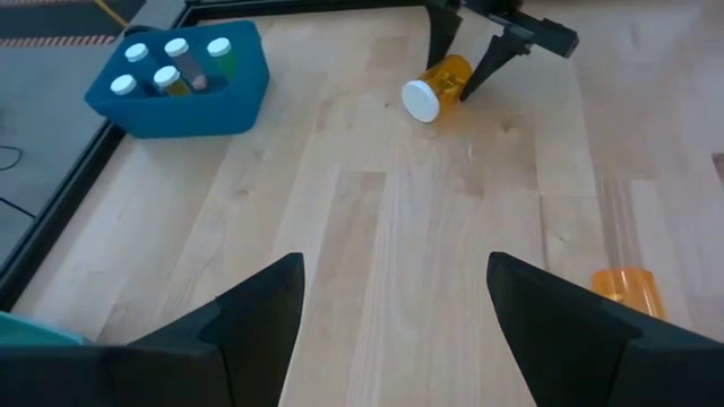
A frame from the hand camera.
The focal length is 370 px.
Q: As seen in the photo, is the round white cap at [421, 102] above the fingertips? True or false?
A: true
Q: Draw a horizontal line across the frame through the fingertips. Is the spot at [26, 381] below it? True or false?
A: true
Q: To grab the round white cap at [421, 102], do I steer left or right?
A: right
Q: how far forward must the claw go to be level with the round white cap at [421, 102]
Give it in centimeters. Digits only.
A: 28.5
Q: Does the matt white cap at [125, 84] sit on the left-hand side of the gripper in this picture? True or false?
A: true
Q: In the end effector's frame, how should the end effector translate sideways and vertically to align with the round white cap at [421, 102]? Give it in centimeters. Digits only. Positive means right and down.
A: [4.5, -2.9]
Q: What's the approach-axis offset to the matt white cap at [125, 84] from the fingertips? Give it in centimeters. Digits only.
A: 33.7
